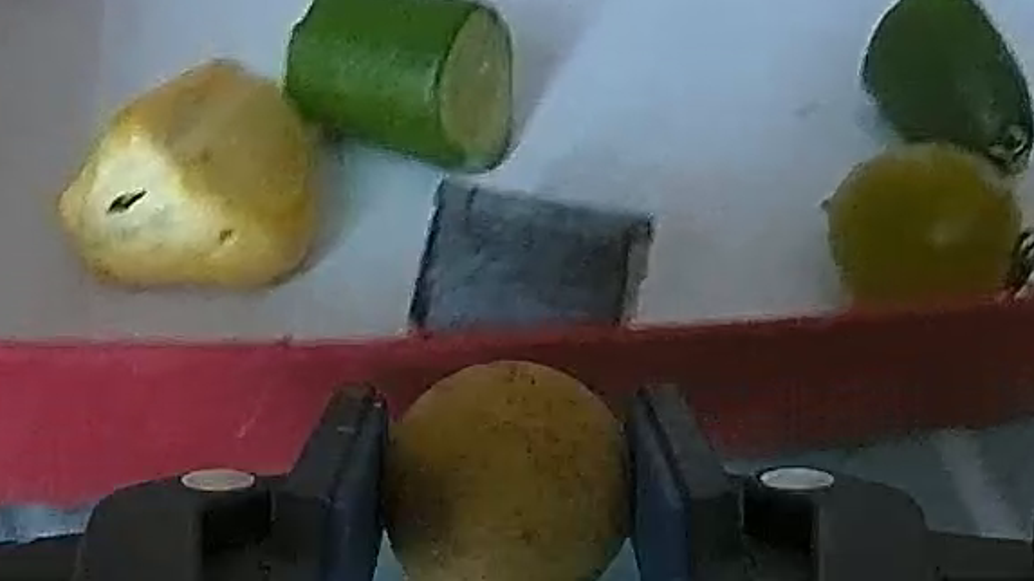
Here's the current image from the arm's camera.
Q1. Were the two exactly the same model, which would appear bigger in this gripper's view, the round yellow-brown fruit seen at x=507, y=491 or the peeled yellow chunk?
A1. The round yellow-brown fruit.

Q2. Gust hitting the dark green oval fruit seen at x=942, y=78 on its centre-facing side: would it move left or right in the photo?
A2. Right.

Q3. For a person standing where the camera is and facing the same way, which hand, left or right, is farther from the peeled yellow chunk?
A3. Right.

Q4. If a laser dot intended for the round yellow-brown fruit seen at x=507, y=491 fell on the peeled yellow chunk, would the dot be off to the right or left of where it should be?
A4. Left.

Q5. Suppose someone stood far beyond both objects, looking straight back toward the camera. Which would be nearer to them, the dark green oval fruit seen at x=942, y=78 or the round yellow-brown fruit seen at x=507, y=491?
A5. The dark green oval fruit.

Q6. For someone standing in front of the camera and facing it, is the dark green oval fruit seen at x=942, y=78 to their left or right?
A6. Left.

